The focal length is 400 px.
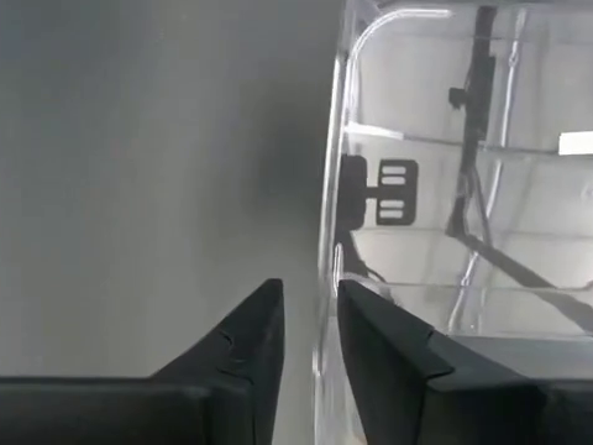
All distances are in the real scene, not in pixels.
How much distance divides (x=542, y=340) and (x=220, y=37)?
211 millimetres

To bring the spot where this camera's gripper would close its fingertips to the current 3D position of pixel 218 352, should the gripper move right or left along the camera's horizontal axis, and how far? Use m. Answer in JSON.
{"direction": "left", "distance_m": 0.019}

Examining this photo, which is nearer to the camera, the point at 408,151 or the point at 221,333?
the point at 221,333

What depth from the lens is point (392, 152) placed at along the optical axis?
7.24 inches

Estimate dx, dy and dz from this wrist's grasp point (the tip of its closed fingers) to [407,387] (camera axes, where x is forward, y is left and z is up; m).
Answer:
(-0.046, -0.012, -0.006)

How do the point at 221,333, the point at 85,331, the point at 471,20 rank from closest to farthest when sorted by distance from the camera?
the point at 221,333 < the point at 471,20 < the point at 85,331

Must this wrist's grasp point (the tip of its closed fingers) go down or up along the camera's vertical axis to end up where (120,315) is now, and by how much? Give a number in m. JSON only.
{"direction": "down", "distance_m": 0.028}

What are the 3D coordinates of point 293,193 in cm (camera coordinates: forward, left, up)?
(18.8, 0.2, 1.4)

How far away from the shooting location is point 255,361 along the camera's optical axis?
6.2cm

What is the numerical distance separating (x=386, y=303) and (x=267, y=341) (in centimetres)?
2.9

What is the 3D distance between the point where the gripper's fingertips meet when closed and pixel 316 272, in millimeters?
86

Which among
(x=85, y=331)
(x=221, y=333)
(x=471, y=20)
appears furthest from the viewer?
(x=85, y=331)

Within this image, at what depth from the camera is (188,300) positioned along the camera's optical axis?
19.9cm

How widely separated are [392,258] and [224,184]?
0.087 m

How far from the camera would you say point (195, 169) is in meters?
0.186

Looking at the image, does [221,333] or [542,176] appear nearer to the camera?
[221,333]

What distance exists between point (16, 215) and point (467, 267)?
8.73 inches

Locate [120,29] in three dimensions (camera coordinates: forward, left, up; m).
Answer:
(0.175, 0.078, 0.086)

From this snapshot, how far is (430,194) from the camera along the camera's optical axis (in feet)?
0.615

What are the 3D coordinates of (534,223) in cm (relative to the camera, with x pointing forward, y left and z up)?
(18.9, -11.1, 0.0)

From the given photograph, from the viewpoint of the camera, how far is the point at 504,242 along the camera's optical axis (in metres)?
0.192

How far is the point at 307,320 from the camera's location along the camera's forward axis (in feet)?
0.656

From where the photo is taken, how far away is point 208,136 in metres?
0.183

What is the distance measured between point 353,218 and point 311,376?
8.5 cm

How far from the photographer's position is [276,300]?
3.49 inches

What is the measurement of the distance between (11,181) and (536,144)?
0.809ft

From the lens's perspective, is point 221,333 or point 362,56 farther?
point 362,56
